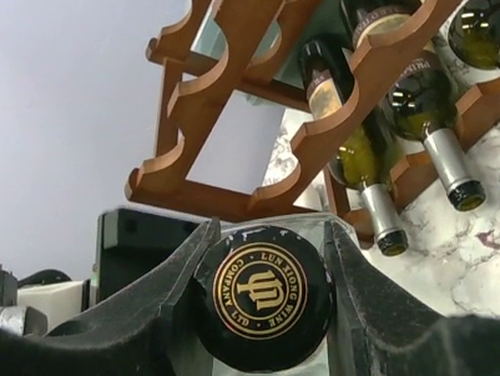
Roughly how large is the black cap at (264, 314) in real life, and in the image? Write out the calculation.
Real size ≈ 3.0 cm
Edge pixels: (262, 226), (266, 371)
Size in the image = √((266 - 262)² + (371 - 226)²) = 145 px
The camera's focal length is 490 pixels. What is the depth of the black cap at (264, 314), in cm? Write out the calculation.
Distance from the camera = focal length × real size / size in the image = 490 × 3.0 / 145 = 10.1 cm
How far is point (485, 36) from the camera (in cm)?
39.1
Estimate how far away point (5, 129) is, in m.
0.744
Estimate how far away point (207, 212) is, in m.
0.466
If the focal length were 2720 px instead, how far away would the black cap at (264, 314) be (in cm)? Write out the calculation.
Distance from the camera = focal length × real size / size in the image = 2720 × 3.0 / 145 = 56.3 cm
